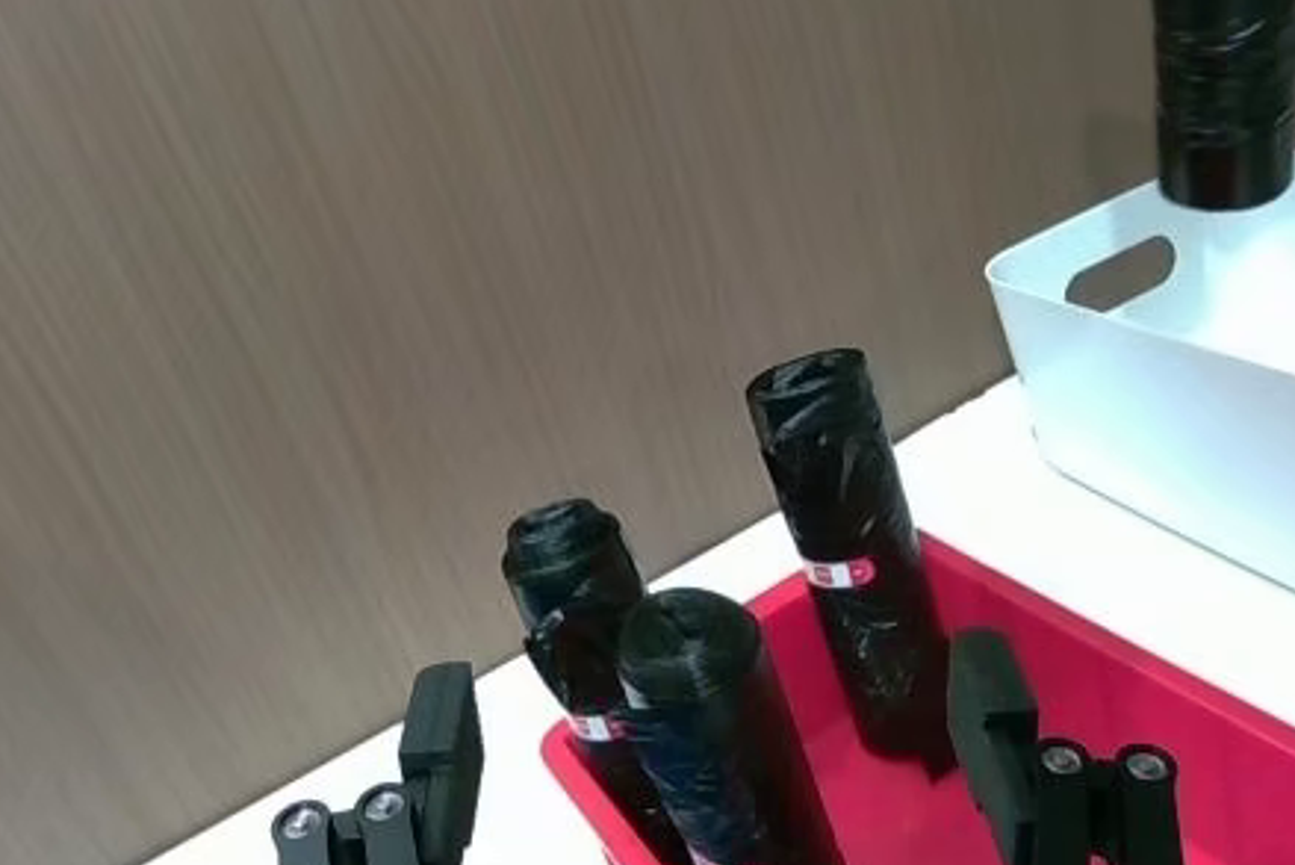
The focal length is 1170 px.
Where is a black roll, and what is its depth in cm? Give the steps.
Position in the image: (709, 718)
Edge pixels: (659, 793), (798, 743)
Apparent span = √((798 − 659)² + (793 − 743)²) = 148 px
Actual span ≈ 3.9 cm
Depth = focal length × actual span ÷ apparent span = 1170 × 3.9 ÷ 148 = 30.8 cm
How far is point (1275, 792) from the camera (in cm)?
33.9
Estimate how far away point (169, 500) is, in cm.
51.5
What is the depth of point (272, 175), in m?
0.511
